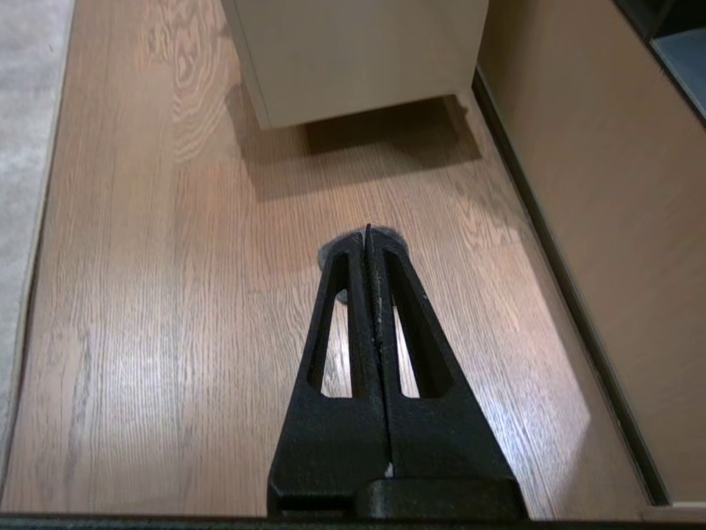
From the camera's viewpoint, the farther of pixel <660, 250> and pixel <403, 132> is pixel <403, 132>.
The estimated depth of pixel <50, 196> from the camera is 90.4 centimetres.
Comparing pixel <90, 75> with pixel <500, 41>, the object at greater depth is pixel <90, 75>.
From where the picture was taken, pixel <120, 190> is about 90.5 centimetres away.
The camera is separated from pixel <265, 141> by 94.2 centimetres.
